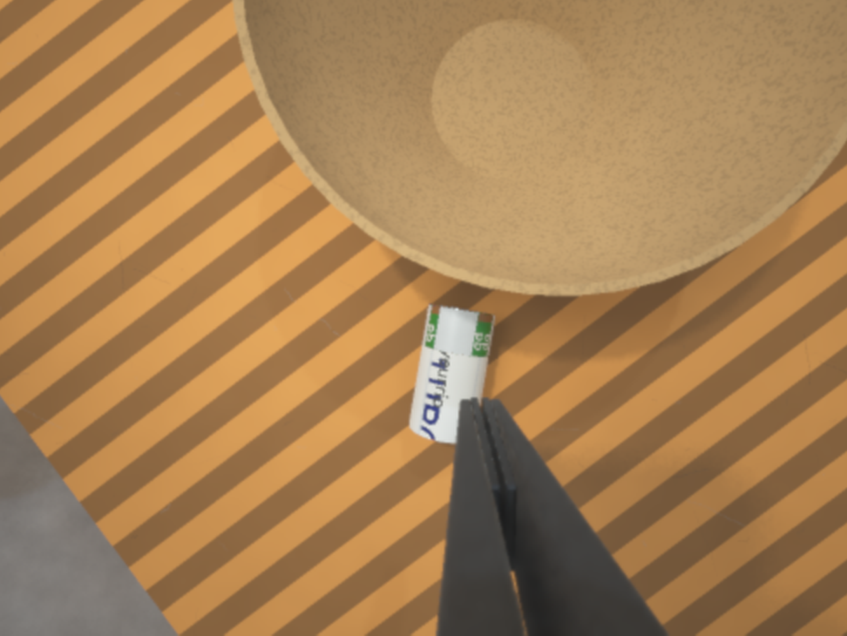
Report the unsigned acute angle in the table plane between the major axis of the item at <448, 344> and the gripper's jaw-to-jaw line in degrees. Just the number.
80

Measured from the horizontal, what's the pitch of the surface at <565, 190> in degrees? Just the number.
47

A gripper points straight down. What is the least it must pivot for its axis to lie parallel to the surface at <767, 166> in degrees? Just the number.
25

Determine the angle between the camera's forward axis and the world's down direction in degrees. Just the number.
3

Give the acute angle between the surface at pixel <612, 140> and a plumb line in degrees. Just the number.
44

